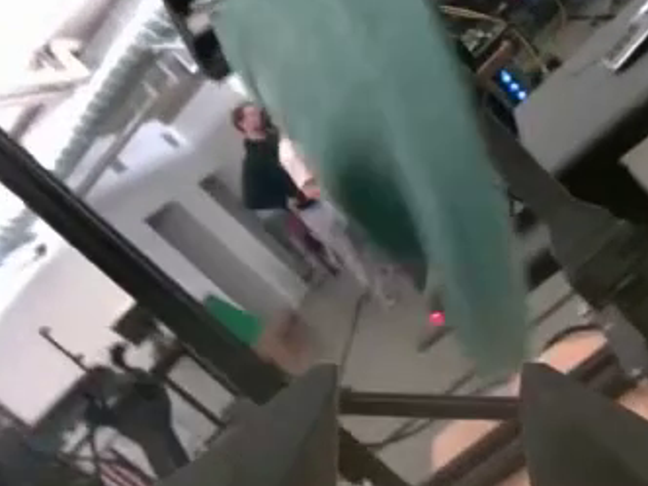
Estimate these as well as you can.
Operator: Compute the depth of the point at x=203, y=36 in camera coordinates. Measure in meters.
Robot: About 0.337 m
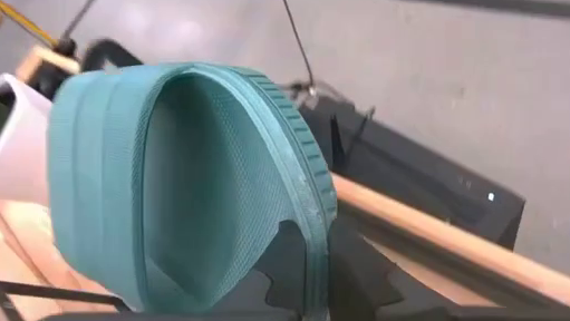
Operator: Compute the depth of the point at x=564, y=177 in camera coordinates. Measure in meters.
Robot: About 1.053 m
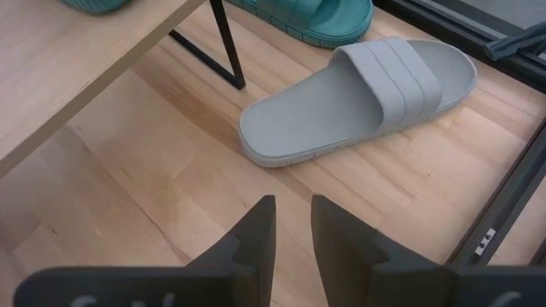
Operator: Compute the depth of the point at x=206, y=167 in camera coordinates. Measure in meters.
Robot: About 0.326 m
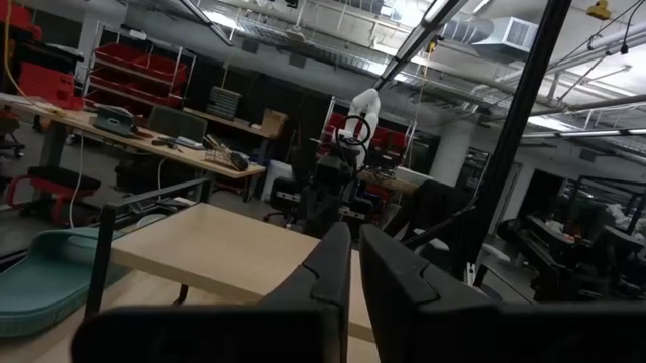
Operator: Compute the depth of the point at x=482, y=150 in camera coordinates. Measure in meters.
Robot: About 4.738 m
